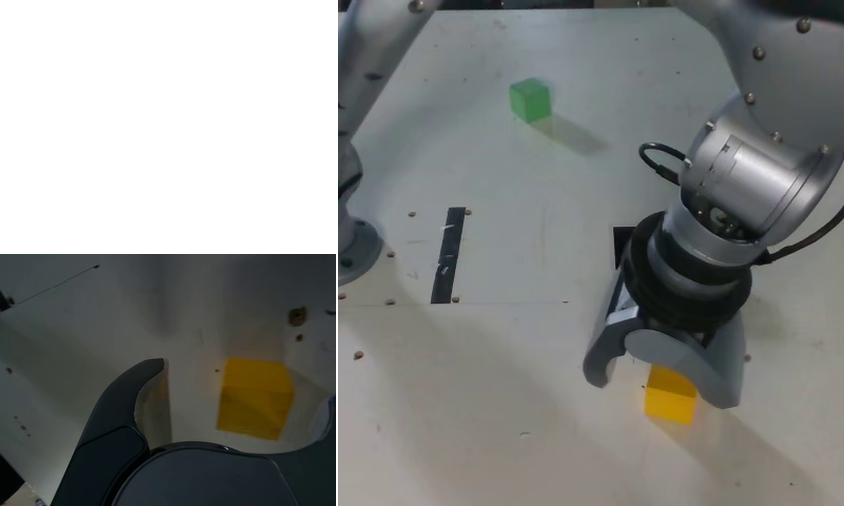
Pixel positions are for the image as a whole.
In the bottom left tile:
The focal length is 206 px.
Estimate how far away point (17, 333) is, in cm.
22.4
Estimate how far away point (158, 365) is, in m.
0.103
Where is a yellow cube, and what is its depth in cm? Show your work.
Location: (255, 397)
Endpoints: (221, 393), (292, 404)
Apparent size = √((292 − 221)² + (404 − 393)²) = 72 px
True size ≈ 3.8 cm
Distance from the camera = focal length × true size ÷ apparent size = 206 × 3.8 ÷ 72 = 10.9 cm
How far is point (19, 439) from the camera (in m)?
0.360
